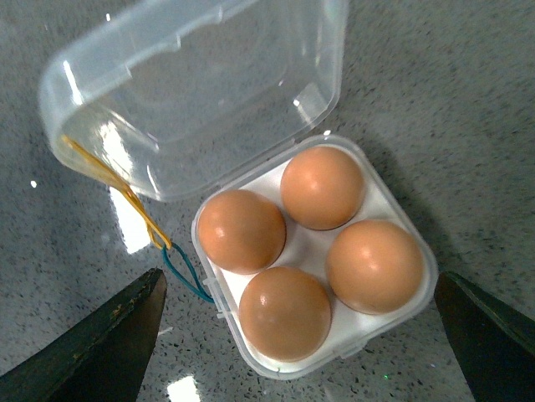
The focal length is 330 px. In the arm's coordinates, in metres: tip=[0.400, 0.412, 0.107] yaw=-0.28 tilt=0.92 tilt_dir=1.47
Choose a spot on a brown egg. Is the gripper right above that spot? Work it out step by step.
Brown egg: pixel (286, 312)
Going straight down, the gripper lands at: (308, 295)
Error right in the picture ~ -0.008 m
Error up in the picture ~ -0.008 m
Picture right, in the arm's axes = (cos(yaw), sin(yaw)) = (cos(-0.28), sin(-0.28)) = (0.961, -0.276)
Picture up, in the arm's axes = (-sin(yaw), cos(yaw)) = (0.276, 0.961)
Move = error right * picture right + error up * picture up = -0.008 * (0.961, -0.276) + (-0.008) * (0.276, 0.961) = (-0.010, -0.005) m
Target = tip + move = (0.400, 0.412) + (-0.010, -0.005) = (0.390, 0.407) m
Distance to move = sqrt((-0.010)**2 + (-0.005)**2) = 0.011 m
Lined up (within 0.02 m)? 0.011 < 0.02, so yes
